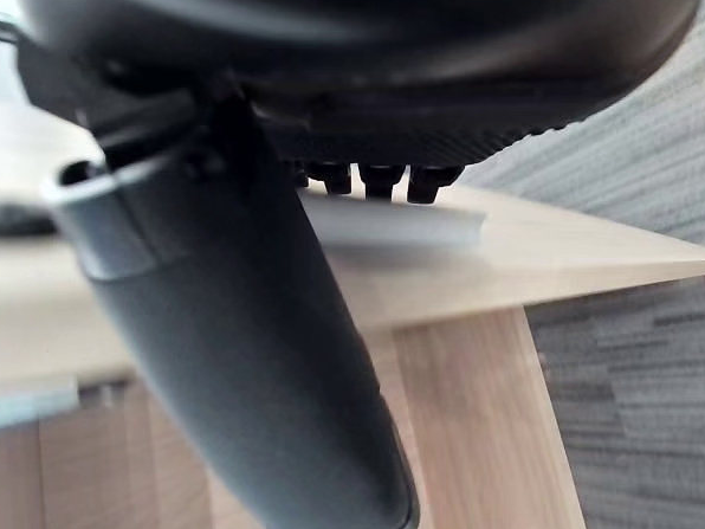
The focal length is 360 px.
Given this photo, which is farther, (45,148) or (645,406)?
(645,406)

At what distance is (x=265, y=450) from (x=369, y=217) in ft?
0.235

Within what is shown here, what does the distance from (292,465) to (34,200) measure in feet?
0.224

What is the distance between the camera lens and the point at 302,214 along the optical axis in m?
0.060

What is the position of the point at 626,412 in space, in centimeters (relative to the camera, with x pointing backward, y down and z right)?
(-64.2, 26.7, 49.5)

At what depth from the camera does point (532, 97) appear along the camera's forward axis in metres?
0.051

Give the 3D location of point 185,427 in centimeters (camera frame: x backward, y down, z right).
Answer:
(-6.3, 2.8, -2.9)

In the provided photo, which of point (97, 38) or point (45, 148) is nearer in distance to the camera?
point (97, 38)

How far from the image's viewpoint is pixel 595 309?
67.8 cm

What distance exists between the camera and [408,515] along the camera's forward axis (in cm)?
8.6

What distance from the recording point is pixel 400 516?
3.15 inches

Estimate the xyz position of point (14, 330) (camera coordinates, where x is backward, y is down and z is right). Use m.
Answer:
(-0.066, 0.012, -0.061)

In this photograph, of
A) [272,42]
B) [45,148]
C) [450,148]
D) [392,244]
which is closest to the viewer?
[272,42]

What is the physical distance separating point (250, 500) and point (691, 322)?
2.465 ft

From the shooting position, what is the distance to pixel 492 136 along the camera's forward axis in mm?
63

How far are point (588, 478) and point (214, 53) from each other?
3.037 ft

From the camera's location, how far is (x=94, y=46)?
0.142ft

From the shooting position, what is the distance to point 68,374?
0.065 m

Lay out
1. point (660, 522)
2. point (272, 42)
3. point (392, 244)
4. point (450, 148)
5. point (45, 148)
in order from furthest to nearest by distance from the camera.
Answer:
point (660, 522) → point (45, 148) → point (392, 244) → point (450, 148) → point (272, 42)

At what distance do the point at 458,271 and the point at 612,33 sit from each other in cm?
8.1

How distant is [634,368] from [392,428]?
0.754 metres

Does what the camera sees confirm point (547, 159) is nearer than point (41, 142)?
No

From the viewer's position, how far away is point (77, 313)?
6.8cm
